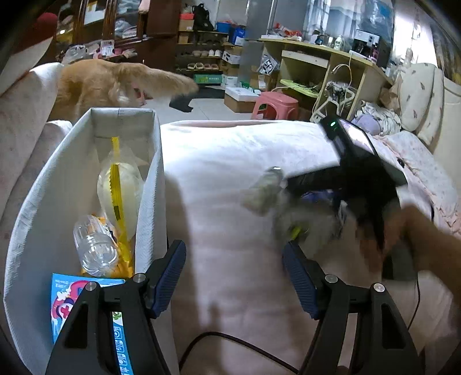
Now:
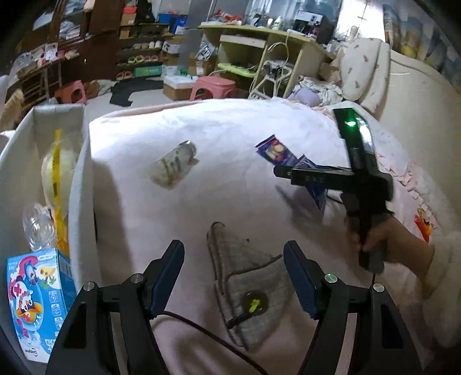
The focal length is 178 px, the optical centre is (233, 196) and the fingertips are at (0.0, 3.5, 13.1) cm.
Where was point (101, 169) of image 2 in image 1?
[171, 184]
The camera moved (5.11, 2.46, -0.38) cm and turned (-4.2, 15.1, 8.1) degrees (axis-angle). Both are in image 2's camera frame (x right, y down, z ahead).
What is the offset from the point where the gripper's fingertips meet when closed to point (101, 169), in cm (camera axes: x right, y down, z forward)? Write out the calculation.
Match in image 1: (171, 184)
Lens distortion: too large to triangulate
Estimated depth ~ 20.9 cm
Right of the camera ~ -19.5 cm
Down from the camera ~ -4.0 cm
From the fingertips = (right, down, depth) - fingertips = (-19.5, -4.0, 20.9) - (0.0, 3.5, 13.1) = (-19.5, -7.5, 7.8) cm
If I closed now, would that point be between the fingertips? no
